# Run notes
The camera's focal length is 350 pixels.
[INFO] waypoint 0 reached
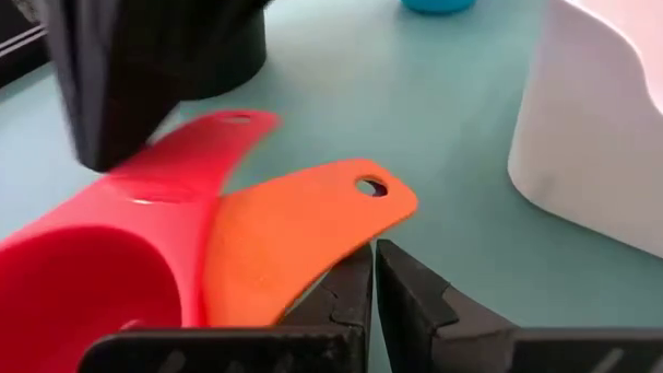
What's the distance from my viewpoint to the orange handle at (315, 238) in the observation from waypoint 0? Around 3.5 inches.
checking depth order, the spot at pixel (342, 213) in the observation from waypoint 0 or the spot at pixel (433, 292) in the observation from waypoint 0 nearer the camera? I'd say the spot at pixel (433, 292) in the observation from waypoint 0.
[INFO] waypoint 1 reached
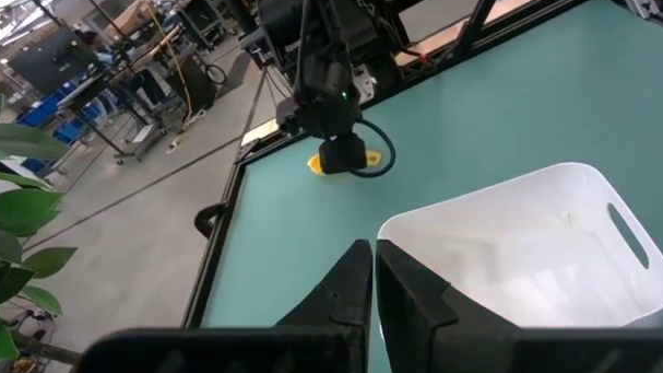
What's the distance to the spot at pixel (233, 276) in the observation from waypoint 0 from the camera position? Its depth is about 3.1 inches.
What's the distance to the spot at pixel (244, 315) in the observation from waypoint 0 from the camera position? Around 2.9 inches.
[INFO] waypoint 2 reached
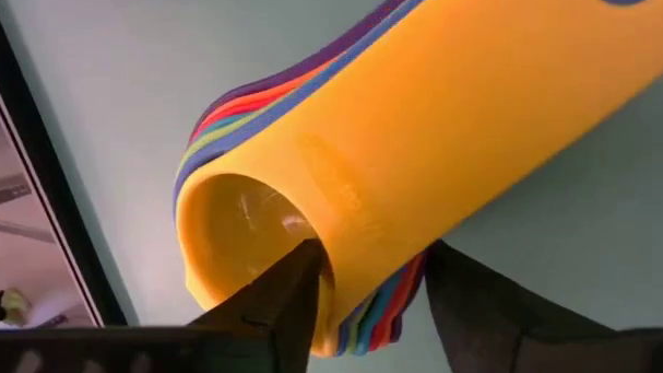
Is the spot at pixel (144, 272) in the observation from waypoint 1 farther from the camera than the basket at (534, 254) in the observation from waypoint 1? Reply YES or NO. YES
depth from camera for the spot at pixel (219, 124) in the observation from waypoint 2 Roughly 3.3 inches.
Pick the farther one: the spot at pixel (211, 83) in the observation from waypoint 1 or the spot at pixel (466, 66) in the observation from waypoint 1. I'd go with the spot at pixel (211, 83) in the observation from waypoint 1.
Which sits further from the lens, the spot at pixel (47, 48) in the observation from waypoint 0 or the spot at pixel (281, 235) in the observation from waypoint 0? The spot at pixel (47, 48) in the observation from waypoint 0 is further.
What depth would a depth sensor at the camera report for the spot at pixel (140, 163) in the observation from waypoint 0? The spot at pixel (140, 163) in the observation from waypoint 0 sits about 4.0 inches away.
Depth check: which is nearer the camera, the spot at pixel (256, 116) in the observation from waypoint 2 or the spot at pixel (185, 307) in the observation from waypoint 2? The spot at pixel (256, 116) in the observation from waypoint 2 is in front.
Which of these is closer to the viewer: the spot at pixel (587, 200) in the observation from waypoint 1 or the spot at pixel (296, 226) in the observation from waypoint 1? the spot at pixel (587, 200) in the observation from waypoint 1
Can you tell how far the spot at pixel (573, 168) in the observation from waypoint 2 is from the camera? That's 4.2 inches.
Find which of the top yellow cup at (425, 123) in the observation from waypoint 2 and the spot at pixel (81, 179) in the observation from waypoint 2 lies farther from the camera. the spot at pixel (81, 179) in the observation from waypoint 2
